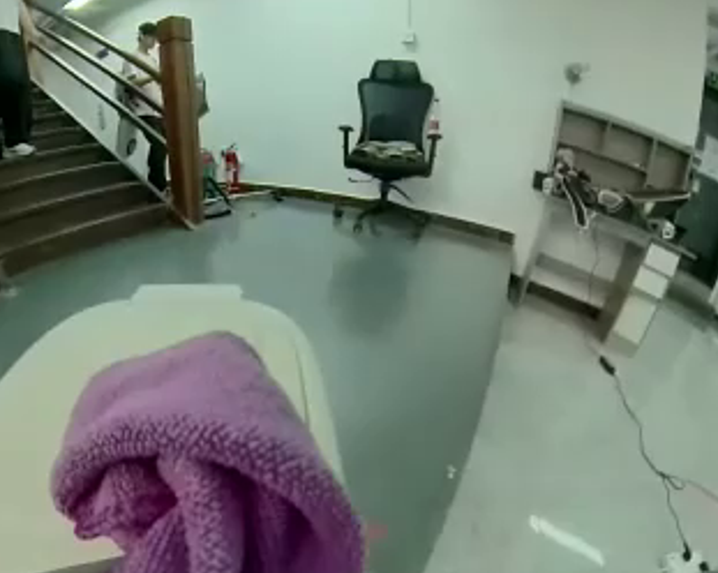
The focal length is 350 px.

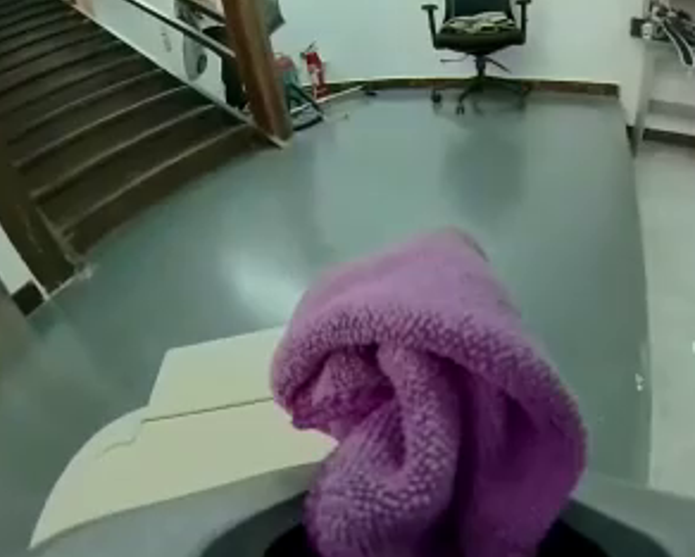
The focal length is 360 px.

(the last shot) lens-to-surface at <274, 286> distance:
95 centimetres.
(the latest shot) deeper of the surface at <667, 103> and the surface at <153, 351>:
The surface at <667, 103>.
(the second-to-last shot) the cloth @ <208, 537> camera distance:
5 centimetres.
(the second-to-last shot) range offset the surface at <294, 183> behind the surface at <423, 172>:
81 centimetres.
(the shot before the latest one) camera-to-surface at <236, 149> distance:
335 centimetres.
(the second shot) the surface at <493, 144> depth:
142 centimetres.
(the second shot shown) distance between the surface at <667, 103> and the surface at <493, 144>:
150 centimetres.
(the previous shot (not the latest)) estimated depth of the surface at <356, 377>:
88 centimetres.
